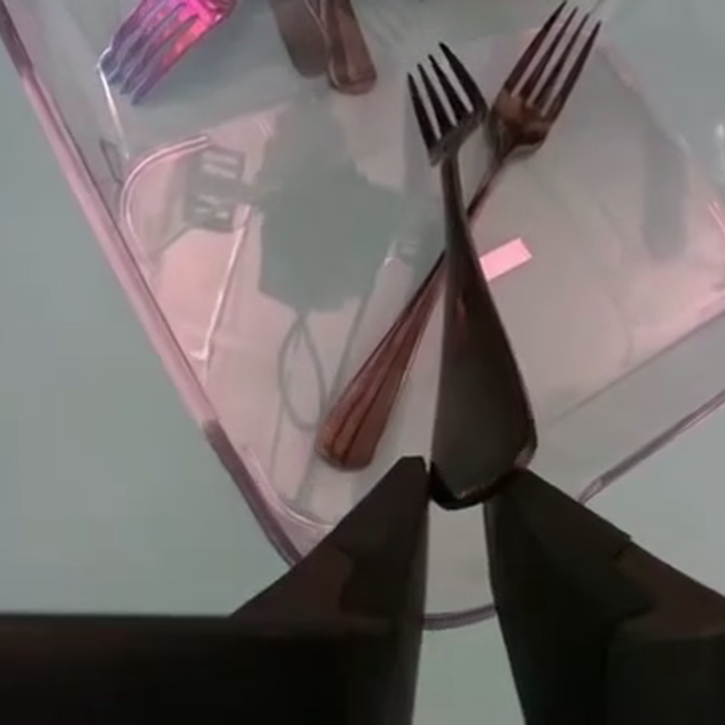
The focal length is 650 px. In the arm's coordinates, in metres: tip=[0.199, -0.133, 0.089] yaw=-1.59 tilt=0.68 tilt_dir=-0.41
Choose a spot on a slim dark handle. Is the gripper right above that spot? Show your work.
Slim dark handle: pixel (351, 431)
Where the gripper would land: (331, 514)
Offset right in the image ≈ 0.006 m
Offset up in the image ≈ 0.025 m
Image right, in the arm's axes = (cos(yaw), sin(yaw)) = (cos(-1.59), sin(-1.59)) = (-0.019, -1.000)
Image up, in the arm's axes = (-sin(yaw), cos(yaw)) = (1.000, -0.019)
Move = offset right × image right + offset up × image up = 0.006 × (-0.019, -1.000) + 0.025 × (1.000, -0.019) = (0.025, -0.006) m
Target = tip + move = (0.199, -0.133) + (0.025, -0.006) = (0.224, -0.139) m
Distance to move = √(0.025² + (-0.006)²) = 0.026 m
Lined up (within 0.02 m)? 0.026 ≥ 0.02, so no
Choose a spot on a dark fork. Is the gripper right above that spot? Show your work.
Dark fork: pixel (530, 99)
Where the gripper would land: (331, 514)
Offset right in the image ≈ 0.072 m
Offset up in the image ≈ 0.157 m
Image right, in the arm's axes = (cos(yaw), sin(yaw)) = (cos(-1.59), sin(-1.59)) = (-0.019, -1.000)
Image up, in the arm's axes = (-sin(yaw), cos(yaw)) = (1.000, -0.019)
Move = offset right × image right + offset up × image up = 0.072 × (-0.019, -1.000) + 0.157 × (1.000, -0.019) = (0.156, -0.075) m
Target = tip + move = (0.199, -0.133) + (0.156, -0.075) = (0.355, -0.208) m
Distance to move = √(0.156² + (-0.075)²) = 0.173 m
Lined up (within 0.02 m)? 0.173 ≥ 0.02, so no
